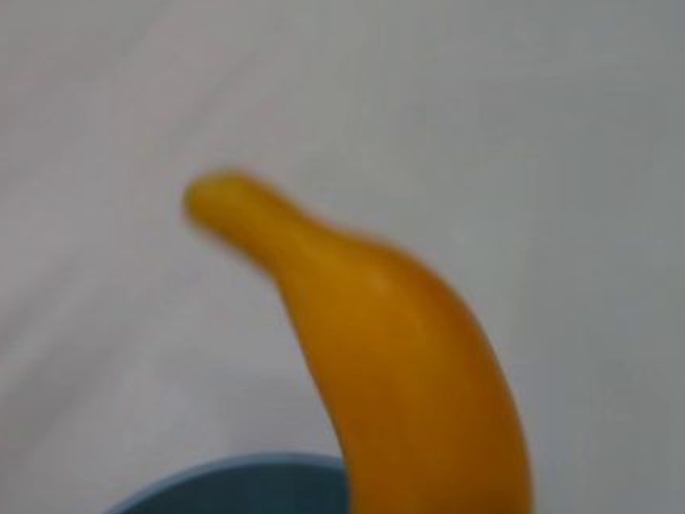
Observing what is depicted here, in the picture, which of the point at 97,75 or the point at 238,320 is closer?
the point at 238,320

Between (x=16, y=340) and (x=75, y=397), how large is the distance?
37 millimetres

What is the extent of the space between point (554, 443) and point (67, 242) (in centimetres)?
19.9

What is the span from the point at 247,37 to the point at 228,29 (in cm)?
1.1

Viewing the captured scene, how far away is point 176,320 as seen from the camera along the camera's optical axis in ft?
1.131

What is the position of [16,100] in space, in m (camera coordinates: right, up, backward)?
(-0.147, 0.071, -0.427)

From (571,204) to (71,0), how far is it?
0.263 m

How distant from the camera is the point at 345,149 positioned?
0.376 meters

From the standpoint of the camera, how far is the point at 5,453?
33.0 cm

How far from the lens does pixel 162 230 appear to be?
37.0cm

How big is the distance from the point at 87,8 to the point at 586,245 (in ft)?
0.867

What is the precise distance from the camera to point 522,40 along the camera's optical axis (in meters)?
0.388

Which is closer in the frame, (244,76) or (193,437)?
(193,437)

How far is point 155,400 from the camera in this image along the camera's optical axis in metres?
0.329

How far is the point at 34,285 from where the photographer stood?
367mm

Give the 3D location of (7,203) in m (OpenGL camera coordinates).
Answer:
(-0.138, 0.022, -0.394)

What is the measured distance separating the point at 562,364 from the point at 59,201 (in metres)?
0.209

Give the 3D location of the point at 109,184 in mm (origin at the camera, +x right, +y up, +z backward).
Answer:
(-95, 30, -388)

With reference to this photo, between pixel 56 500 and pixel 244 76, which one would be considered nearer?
pixel 56 500

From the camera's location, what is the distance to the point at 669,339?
31.0cm

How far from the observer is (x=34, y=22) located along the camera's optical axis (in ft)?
1.491
